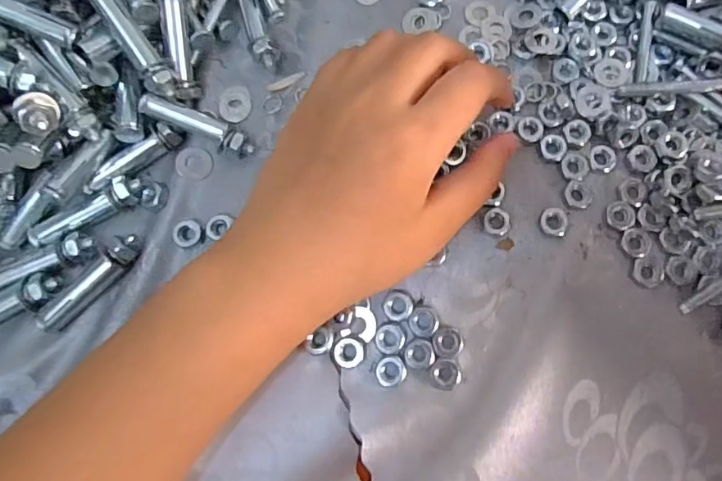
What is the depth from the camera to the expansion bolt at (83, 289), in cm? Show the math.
Opposite edges: (44, 330), (137, 237)
Actual size across the line of sight: about 6.0 cm
Apparent size = sqrt((137 - 44)^2 + (330 - 237)^2) = 132 px
Focal length: about 520 px
Distance = focal length * actual size / apparent size = 520 * 6.0 / 132 = 23.6 cm
